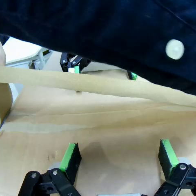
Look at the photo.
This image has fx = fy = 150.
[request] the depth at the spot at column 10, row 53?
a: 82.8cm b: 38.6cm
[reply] a
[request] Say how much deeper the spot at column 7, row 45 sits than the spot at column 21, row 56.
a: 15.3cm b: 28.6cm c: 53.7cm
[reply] b
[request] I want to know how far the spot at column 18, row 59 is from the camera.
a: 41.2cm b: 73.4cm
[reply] b
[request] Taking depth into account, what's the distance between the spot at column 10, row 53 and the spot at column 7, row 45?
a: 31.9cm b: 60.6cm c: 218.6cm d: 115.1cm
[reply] a
